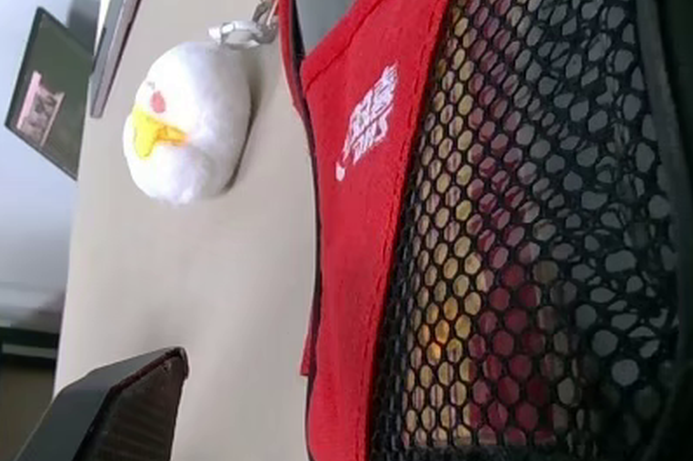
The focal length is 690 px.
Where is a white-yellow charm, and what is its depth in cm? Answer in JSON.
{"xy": [188, 122], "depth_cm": 28.0}
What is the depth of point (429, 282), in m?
0.116
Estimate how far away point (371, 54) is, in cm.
15.3
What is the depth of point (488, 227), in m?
0.103
